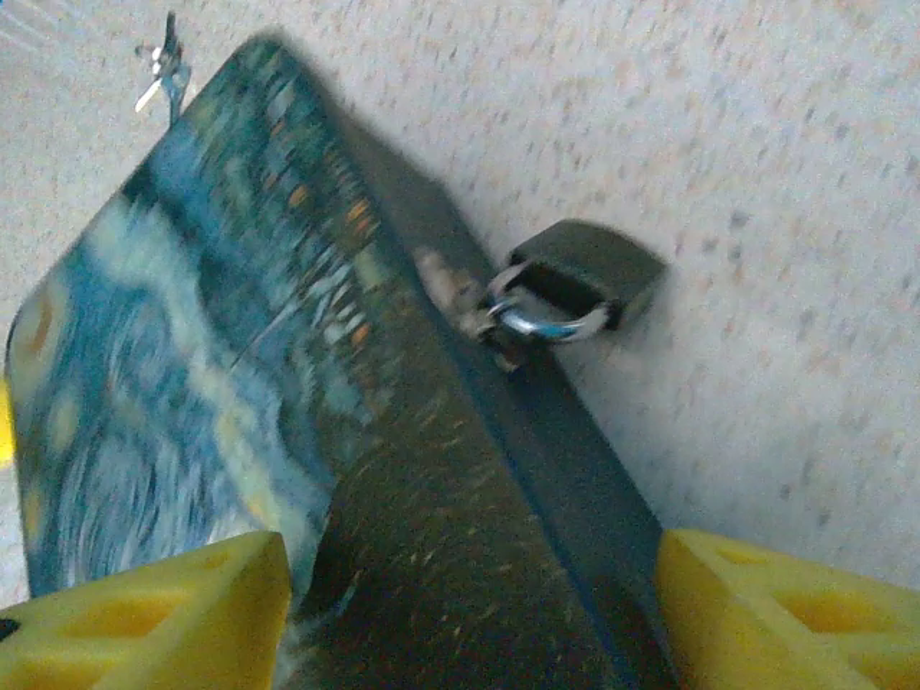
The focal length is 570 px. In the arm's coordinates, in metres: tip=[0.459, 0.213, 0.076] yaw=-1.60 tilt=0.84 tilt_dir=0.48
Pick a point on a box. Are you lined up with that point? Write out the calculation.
Box: pixel (431, 546)
Going straight down, the gripper lands at: (470, 559)
Error right in the picture: about 0.001 m
Error up in the picture: about 0.003 m
Picture right, in the arm's axes = (cos(yaw), sin(yaw)) = (cos(-1.60), sin(-1.60)) = (-0.029, -1.000)
Picture up, in the arm's axes = (-sin(yaw), cos(yaw)) = (1.000, -0.029)
Move = error right * picture right + error up * picture up = 0.001 * (-0.029, -1.000) + 0.003 * (1.000, -0.029) = (0.003, -0.001) m
Goal = tip + move = (0.459, 0.213) + (0.003, -0.001) = (0.462, 0.212) m
Length of the move = sqrt(0.003^2 + (-0.001)^2) = 0.003 m
Lined up (within 0.02 m)? 0.003 < 0.02, so yes
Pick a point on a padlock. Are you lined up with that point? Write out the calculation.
Padlock: pixel (575, 282)
Going straight down, the gripper lands at: (470, 559)
Error right in the picture: about 0.012 m
Error up in the picture: about 0.055 m
Picture right, in the arm's axes = (cos(yaw), sin(yaw)) = (cos(-1.60), sin(-1.60)) = (-0.029, -1.000)
Picture up, in the arm's axes = (-sin(yaw), cos(yaw)) = (1.000, -0.029)
Move = error right * picture right + error up * picture up = 0.012 * (-0.029, -1.000) + 0.055 * (1.000, -0.029) = (0.055, -0.014) m
Goal = tip + move = (0.459, 0.213) + (0.055, -0.014) = (0.514, 0.199) m
Length of the move = sqrt(0.055^2 + (-0.014)^2) = 0.057 m
Lined up (within 0.02 m)? 0.057 >= 0.02, so no
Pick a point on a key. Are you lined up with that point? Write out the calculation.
Key: pixel (161, 65)
Going straight down, the gripper lands at: (470, 559)
Error right in the picture: about -0.219 m
Error up in the picture: about 0.239 m
Picture right, in the arm's axes = (cos(yaw), sin(yaw)) = (cos(-1.60), sin(-1.60)) = (-0.029, -1.000)
Picture up, in the arm's axes = (-sin(yaw), cos(yaw)) = (1.000, -0.029)
Move = error right * picture right + error up * picture up = -0.219 * (-0.029, -1.000) + 0.239 * (1.000, -0.029) = (0.245, 0.212) m
Goal = tip + move = (0.459, 0.213) + (0.245, 0.212) = (0.704, 0.425) m
Length of the move = sqrt(0.245^2 + 0.212^2) = 0.324 m
Lined up (within 0.02 m)? 0.324 >= 0.02, so no
